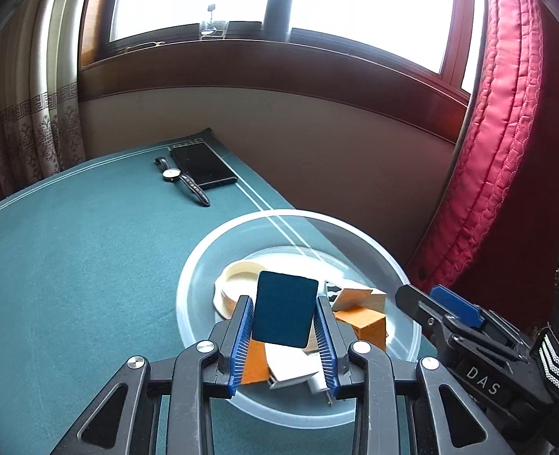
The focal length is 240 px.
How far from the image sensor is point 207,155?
41.0cm

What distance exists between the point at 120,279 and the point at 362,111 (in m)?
0.52

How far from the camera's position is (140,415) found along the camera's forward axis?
0.04 m

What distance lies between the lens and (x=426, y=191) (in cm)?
53.6

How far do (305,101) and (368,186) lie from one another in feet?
0.85

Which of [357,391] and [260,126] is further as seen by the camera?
[260,126]

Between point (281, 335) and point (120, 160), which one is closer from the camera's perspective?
point (281, 335)

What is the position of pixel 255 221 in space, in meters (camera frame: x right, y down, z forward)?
(-0.026, -0.007, 0.258)

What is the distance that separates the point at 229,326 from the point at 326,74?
0.49m

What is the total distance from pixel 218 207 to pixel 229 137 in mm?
276

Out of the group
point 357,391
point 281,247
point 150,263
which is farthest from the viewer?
point 281,247

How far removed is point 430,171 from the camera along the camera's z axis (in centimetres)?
50.3

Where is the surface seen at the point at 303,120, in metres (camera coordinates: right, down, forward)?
(0.052, -0.235, 0.475)

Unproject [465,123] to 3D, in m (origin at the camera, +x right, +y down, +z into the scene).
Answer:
(0.384, -0.222, 0.335)

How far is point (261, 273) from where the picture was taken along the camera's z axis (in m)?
0.11

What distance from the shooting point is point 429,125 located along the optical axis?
1.423 feet

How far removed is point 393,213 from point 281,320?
0.58m

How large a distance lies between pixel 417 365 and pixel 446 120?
23.19 inches

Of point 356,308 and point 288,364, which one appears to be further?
point 356,308

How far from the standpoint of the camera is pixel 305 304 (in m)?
0.11

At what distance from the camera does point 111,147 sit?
0.53 m

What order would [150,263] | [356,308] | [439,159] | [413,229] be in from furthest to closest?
1. [413,229]
2. [439,159]
3. [150,263]
4. [356,308]

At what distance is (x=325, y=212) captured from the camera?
24.19 inches
